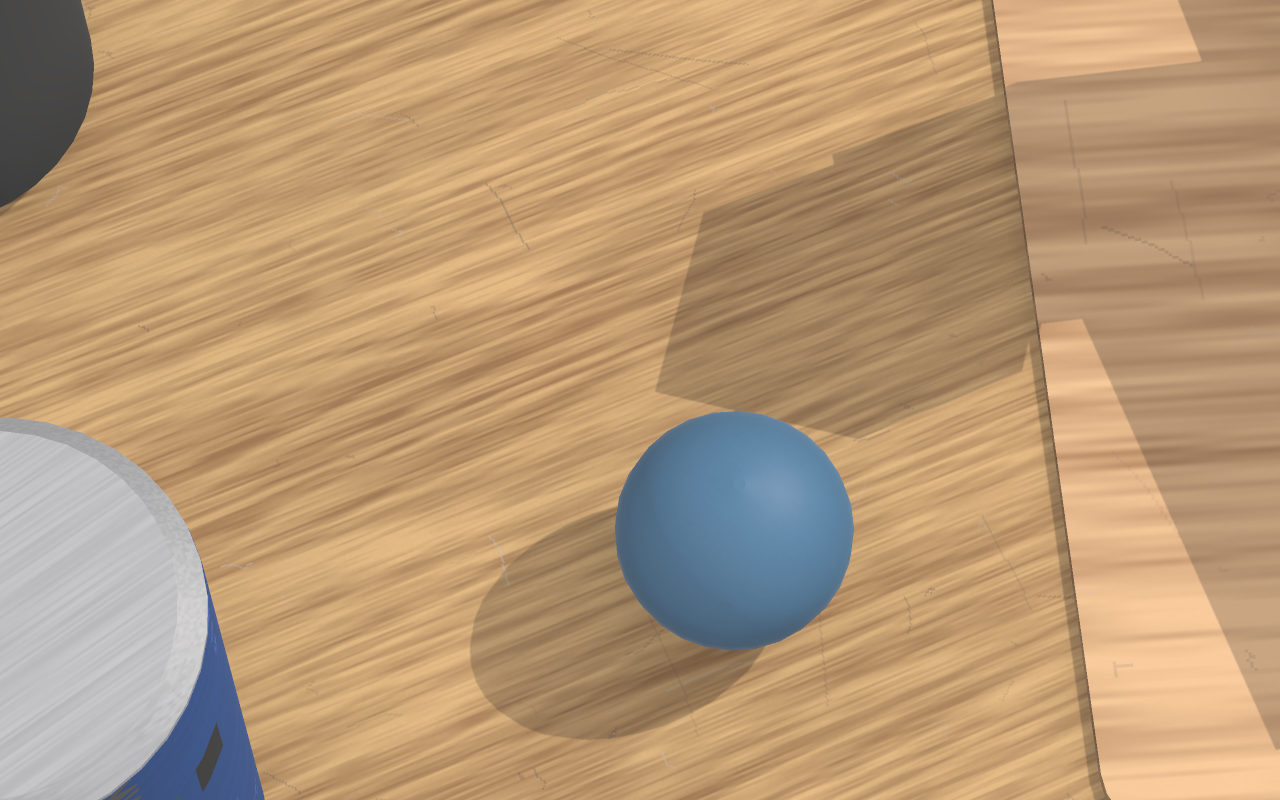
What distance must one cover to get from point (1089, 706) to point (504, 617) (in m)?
0.11

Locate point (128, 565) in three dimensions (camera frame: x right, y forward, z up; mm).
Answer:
(-75, 512, -24)

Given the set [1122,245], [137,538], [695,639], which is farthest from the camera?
[1122,245]

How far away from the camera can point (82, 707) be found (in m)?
0.50

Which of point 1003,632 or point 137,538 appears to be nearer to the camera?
point 137,538

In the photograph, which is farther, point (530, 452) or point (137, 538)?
point (530, 452)

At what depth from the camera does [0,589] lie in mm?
510

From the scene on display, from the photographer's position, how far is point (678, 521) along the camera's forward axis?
60.6 cm

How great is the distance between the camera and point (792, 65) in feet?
2.26

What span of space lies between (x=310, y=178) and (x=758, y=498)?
0.415 feet

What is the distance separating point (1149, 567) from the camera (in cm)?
64.4

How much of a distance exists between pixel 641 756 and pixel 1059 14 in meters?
0.17

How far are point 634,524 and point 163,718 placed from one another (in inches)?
5.11

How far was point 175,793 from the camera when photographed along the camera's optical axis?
0.53m

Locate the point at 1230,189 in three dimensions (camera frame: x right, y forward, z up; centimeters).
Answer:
(11.5, 67.6, 4.1)

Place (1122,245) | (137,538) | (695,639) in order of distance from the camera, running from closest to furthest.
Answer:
(137,538) → (695,639) → (1122,245)

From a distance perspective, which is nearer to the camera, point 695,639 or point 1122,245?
point 695,639

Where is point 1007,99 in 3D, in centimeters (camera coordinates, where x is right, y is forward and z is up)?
(7.2, 68.4, 5.9)

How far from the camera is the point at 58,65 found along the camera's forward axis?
64.9cm

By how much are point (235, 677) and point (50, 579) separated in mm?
126

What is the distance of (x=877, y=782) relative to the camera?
2.060 feet

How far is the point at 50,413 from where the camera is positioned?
25.79 inches

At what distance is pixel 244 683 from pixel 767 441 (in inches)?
4.20
